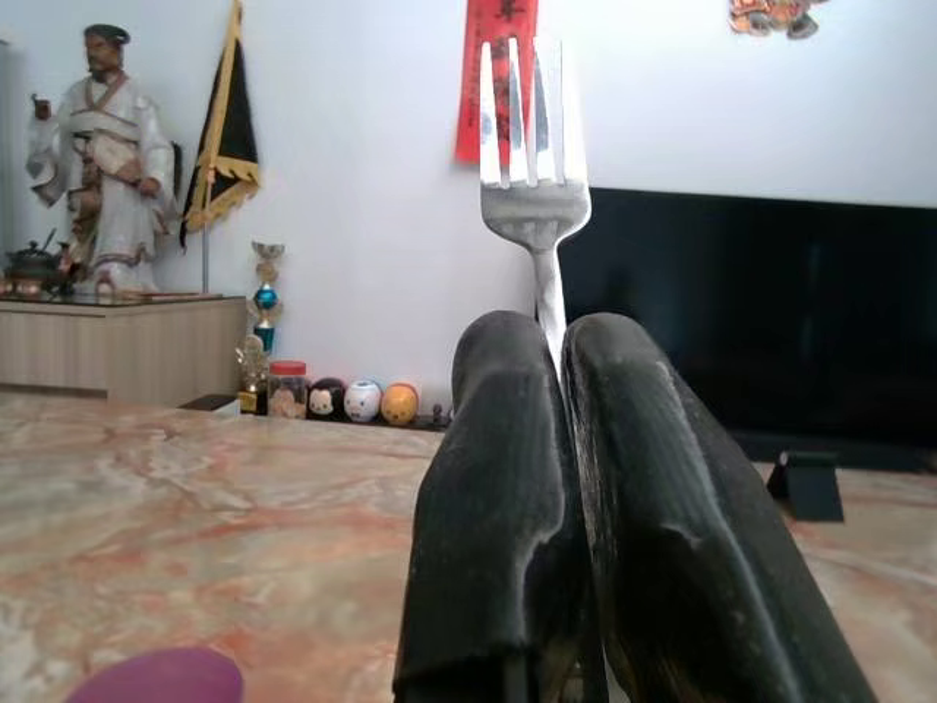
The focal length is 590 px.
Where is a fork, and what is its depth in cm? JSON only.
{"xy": [535, 213], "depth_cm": 12.3}
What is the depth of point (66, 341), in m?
1.134
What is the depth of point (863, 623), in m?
0.466
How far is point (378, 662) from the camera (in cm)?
39.3
